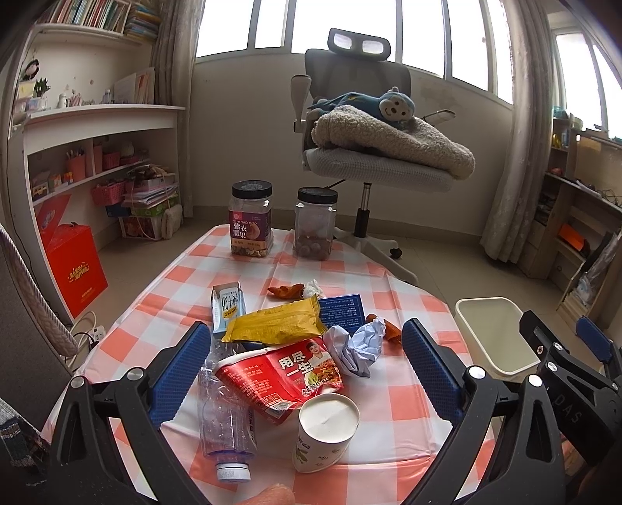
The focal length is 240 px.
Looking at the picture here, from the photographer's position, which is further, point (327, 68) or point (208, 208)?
point (208, 208)

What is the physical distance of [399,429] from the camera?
220 mm

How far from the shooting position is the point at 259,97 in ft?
3.701

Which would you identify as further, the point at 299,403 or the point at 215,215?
the point at 215,215

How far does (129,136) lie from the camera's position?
1019 millimetres

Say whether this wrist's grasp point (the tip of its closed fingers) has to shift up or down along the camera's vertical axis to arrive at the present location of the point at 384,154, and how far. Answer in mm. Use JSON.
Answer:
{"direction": "up", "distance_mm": 327}

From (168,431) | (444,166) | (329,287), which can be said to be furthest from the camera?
(444,166)

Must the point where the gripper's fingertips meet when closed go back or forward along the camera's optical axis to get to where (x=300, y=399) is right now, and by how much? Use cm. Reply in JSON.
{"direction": "forward", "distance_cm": 8.3}

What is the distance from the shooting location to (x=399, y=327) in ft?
1.266

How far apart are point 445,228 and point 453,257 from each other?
258 millimetres

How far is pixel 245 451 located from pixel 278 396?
0.224ft

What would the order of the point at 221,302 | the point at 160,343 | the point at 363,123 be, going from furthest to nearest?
the point at 363,123 → the point at 221,302 → the point at 160,343

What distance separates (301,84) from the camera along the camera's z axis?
24.42 inches

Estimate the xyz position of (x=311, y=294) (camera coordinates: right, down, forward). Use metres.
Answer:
(0.009, 0.065, 0.417)

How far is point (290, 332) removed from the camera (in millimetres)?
272

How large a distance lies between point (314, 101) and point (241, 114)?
1.977 ft

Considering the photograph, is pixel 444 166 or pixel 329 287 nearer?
pixel 329 287

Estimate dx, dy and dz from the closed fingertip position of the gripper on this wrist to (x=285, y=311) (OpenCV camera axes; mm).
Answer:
(-27, 35, 173)

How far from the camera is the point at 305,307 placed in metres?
0.312

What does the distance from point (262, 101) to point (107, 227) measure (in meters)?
1.206

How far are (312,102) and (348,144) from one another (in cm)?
35.5

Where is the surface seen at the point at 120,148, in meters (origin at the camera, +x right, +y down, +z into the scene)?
(-1.045, -0.612, 0.941)

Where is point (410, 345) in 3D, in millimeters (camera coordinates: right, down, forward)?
(47, 40, 97)

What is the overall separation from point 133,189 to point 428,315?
1.390 m

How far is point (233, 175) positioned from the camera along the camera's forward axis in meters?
1.348

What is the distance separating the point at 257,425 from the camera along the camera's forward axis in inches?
8.77

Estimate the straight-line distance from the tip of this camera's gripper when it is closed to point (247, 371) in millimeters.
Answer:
130
